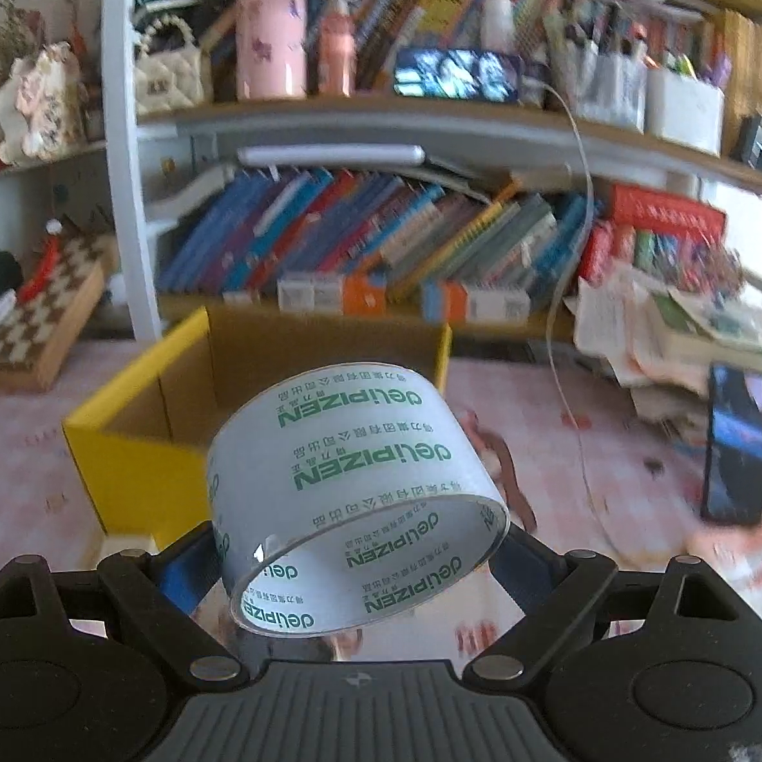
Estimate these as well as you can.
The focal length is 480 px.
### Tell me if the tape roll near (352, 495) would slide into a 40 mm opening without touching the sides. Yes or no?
no

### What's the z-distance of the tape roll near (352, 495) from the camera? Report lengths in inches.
I'd say 3.6 in.

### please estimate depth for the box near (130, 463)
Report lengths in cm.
Depth: 26.7 cm.

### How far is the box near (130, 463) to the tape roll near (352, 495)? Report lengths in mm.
Just about 222 mm.

